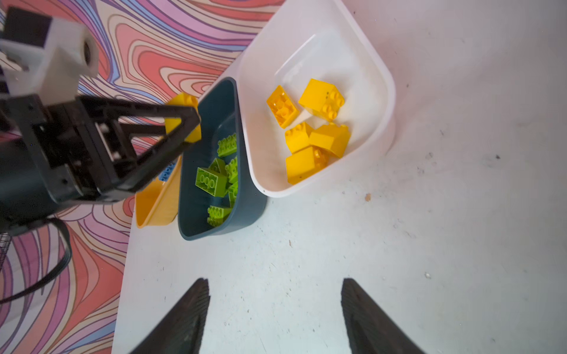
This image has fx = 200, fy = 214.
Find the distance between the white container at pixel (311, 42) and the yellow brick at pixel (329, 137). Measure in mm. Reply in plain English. The direct distance between the white container at pixel (311, 42) and the yellow brick at pixel (329, 137) works out to 178 mm.
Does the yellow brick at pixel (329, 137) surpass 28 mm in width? yes
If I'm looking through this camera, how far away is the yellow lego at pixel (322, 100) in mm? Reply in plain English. Measured from the camera, the yellow lego at pixel (322, 100) is 234 mm away.
